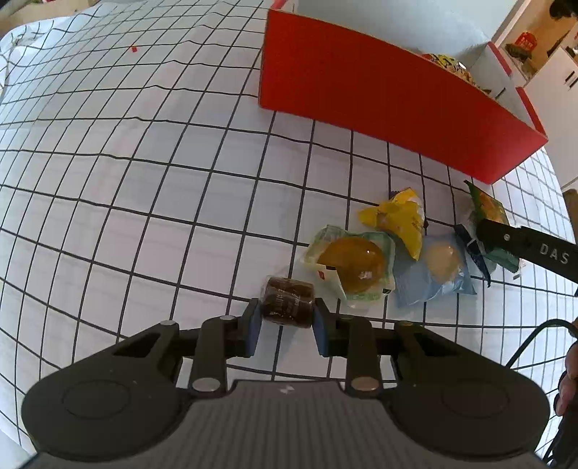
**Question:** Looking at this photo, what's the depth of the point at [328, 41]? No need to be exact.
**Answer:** 15 cm

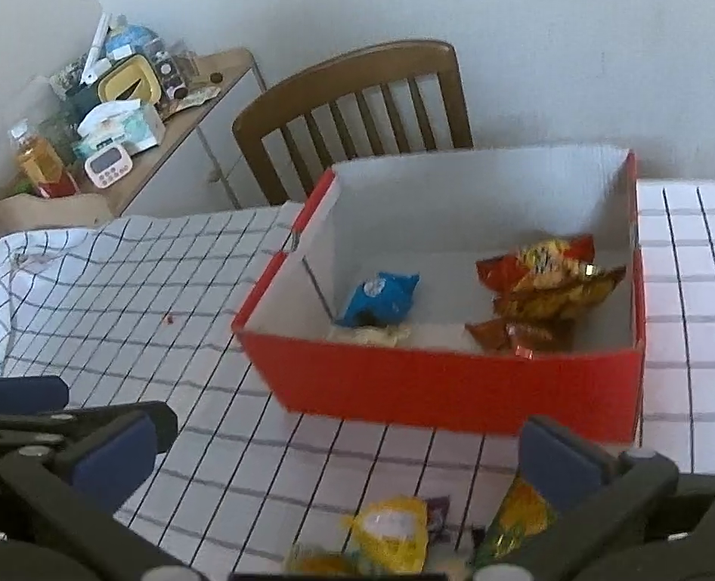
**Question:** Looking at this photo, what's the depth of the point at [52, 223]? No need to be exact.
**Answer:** 86 cm

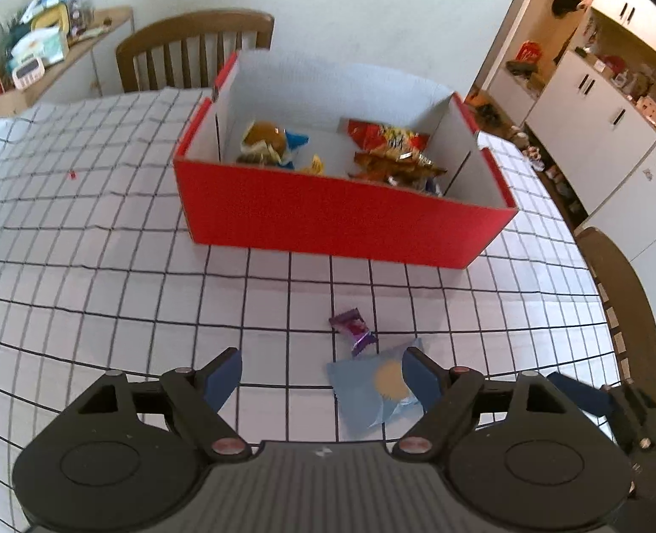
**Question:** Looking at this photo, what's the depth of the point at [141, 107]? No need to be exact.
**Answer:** 38 cm

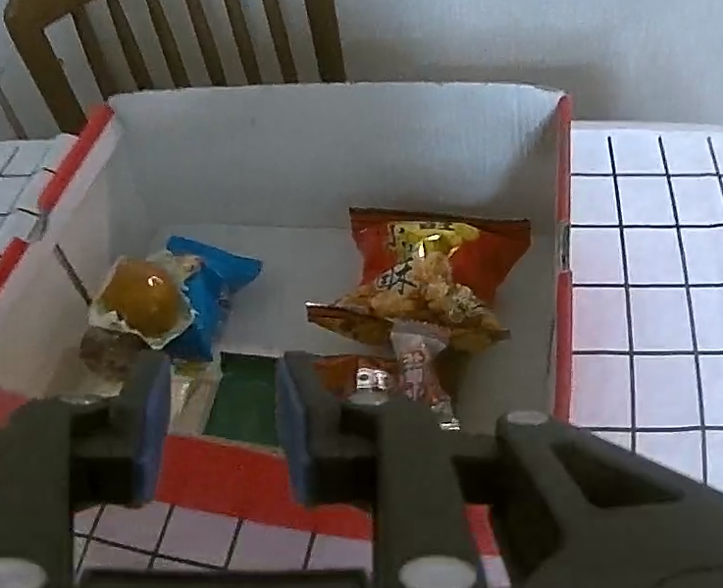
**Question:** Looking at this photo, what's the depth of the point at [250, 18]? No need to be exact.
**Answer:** 102 cm

